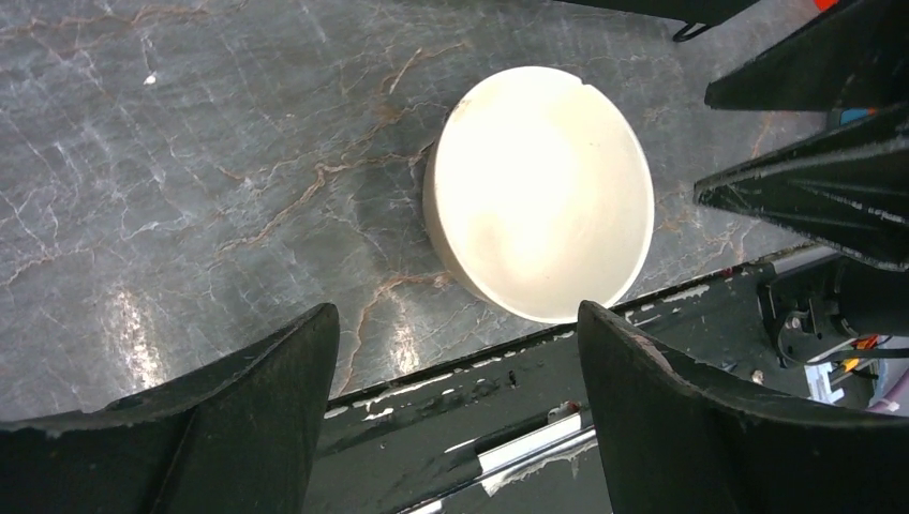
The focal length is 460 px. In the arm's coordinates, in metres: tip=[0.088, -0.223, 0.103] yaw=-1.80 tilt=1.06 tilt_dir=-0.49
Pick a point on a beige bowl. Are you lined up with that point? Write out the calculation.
Beige bowl: at (538, 190)
Where the gripper would land if lowered vertically: (378, 316)
Offset right in the picture: about 0.088 m
Offset up in the picture: about 0.071 m
Picture right, in the arm's axes = (cos(yaw), sin(yaw)) = (cos(-1.80), sin(-1.80)) = (-0.227, -0.974)
Picture up, in the arm's axes = (-sin(yaw), cos(yaw)) = (0.974, -0.227)
Move = offset right * picture right + offset up * picture up = 0.088 * (-0.227, -0.974) + 0.071 * (0.974, -0.227) = (0.049, -0.102) m
New position = tip + move = (0.088, -0.223) + (0.049, -0.102) = (0.137, -0.325) m
Length of the move = sqrt(0.049^2 + (-0.102)^2) = 0.113 m
Lined up (within 0.02 m)? 0.113 >= 0.02, so no
